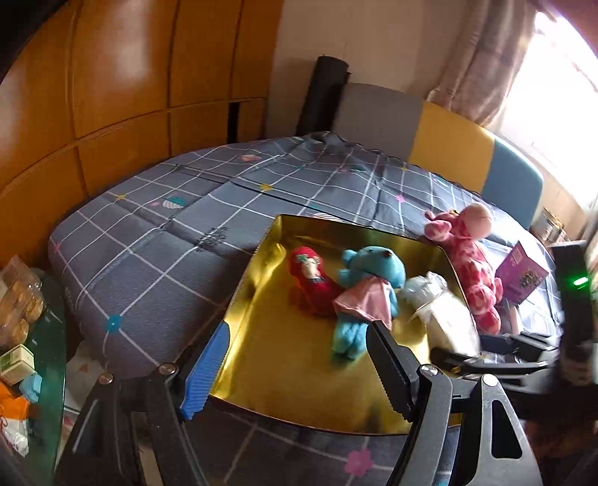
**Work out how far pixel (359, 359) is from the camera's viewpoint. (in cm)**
23.4 centimeters or so.

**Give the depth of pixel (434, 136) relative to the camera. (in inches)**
It's roughly 29.8 inches from the lens.

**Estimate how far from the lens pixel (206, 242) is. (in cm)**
34.9 centimeters from the camera.

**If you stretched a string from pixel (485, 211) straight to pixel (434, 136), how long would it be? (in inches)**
Best guess: 26.2 inches.

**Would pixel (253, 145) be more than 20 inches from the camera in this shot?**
Yes

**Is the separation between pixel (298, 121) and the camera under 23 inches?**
No

